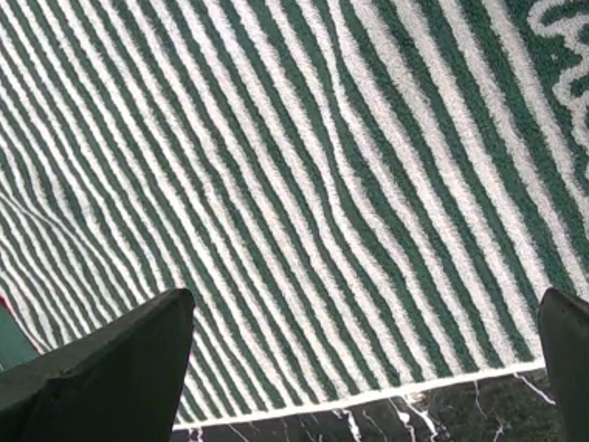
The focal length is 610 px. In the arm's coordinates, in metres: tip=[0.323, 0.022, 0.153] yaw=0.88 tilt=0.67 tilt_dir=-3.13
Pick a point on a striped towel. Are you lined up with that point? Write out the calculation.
Striped towel: at (363, 92)
Where the gripper would land if lowered straight down: (515, 160)
Gap right in the image ≈ -0.074 m
Gap up in the image ≈ 0.025 m
Image right, in the arm's axes = (cos(yaw), sin(yaw)) = (cos(0.88), sin(0.88)) = (0.637, 0.771)
Image up, in the arm's axes = (-sin(yaw), cos(yaw)) = (-0.771, 0.637)
Move = gap right · image right + gap up · image up = -0.074 · (0.637, 0.771) + 0.025 · (-0.771, 0.637) = (-0.066, -0.041) m
Target = tip + move = (0.323, 0.022) + (-0.066, -0.041) = (0.257, -0.019) m
Length of the move = √((-0.066)² + (-0.041)²) = 0.078 m
Lined up (within 0.02 m)? 0.078 ≥ 0.02, so no
